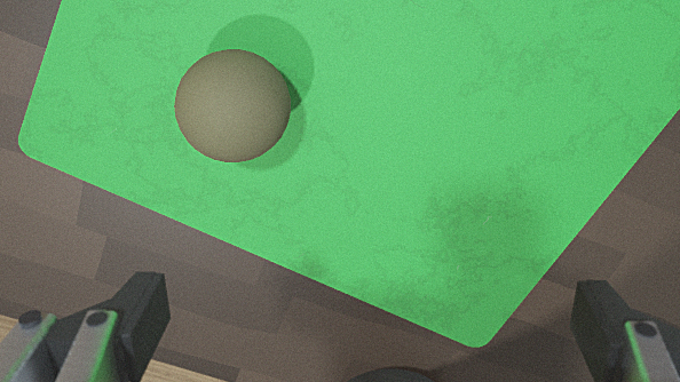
Q: Project the fingertip-to-ball vector onto the approach axis: how long is it, in cm?
A: 11.8
Q: Checking alignment with the ball: does the arm go left or right?
A: left
Q: Operator check: the spot at column 398, row 203 left or right of TCP?
A: right
Q: What's the remaining forward stroke to the spot at column 398, row 203, in cm?
A: 17.4
Q: How much higher or lower than the tool line is the ball, as seen by the wrist camera, in cm?
A: 0.9 up
